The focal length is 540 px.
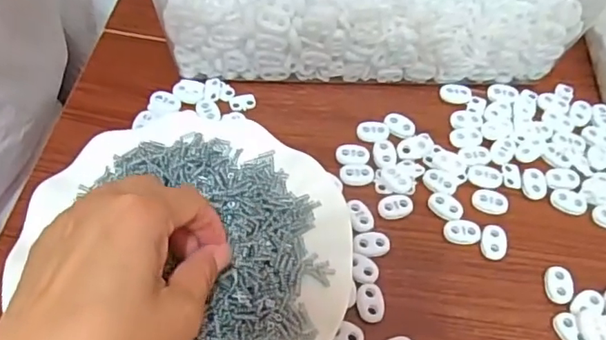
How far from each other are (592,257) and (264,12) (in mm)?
260

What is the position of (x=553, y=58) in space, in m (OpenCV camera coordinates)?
(0.174, -0.077, 0.386)

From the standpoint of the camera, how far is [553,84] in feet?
1.37

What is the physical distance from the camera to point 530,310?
324 mm

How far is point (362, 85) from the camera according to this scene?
41.7cm

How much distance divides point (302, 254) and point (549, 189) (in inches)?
6.84

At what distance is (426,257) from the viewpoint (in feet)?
1.11

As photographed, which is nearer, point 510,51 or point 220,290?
point 220,290

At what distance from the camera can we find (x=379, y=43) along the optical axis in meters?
0.37

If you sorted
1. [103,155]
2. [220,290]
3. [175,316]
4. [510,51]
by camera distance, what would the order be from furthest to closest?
1. [510,51]
2. [103,155]
3. [220,290]
4. [175,316]

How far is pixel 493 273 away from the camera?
0.34m

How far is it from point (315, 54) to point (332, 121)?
50 mm

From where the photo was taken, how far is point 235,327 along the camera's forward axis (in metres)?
0.29

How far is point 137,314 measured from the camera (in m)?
0.22

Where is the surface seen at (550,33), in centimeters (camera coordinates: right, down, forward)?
(16.4, -9.0, 36.8)

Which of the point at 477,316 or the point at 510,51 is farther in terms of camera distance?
the point at 510,51

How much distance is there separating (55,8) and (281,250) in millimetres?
532

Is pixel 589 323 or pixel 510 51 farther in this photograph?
pixel 510 51

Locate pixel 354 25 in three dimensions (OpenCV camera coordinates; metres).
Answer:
(0.034, -0.095, 0.360)

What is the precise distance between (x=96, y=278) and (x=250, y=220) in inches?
4.55

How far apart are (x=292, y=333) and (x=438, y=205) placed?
5.12 inches

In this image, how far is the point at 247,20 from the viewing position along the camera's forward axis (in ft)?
1.18

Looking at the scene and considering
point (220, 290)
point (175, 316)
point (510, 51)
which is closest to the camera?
point (175, 316)
